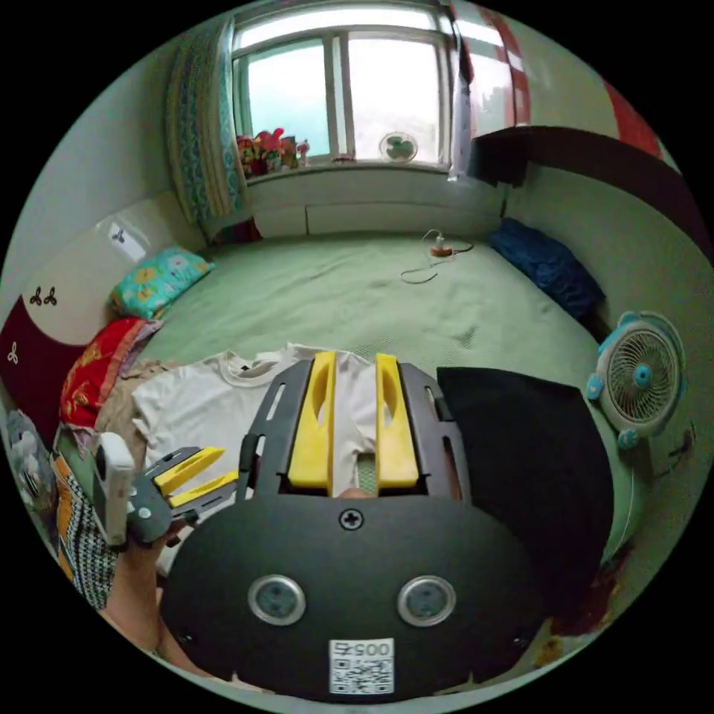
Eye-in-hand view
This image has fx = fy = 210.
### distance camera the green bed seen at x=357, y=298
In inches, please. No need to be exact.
30 inches

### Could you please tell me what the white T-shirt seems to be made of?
Soft fabric, perhaps cotton

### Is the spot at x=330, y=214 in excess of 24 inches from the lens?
Yes

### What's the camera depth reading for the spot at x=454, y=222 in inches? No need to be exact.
52 inches

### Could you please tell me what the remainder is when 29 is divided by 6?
The remainder is 5

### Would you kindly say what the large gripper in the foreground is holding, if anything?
It doesn't appear to be holding anything; its yellow jaws are open above the clothes.

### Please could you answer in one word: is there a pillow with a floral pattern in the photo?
Yes

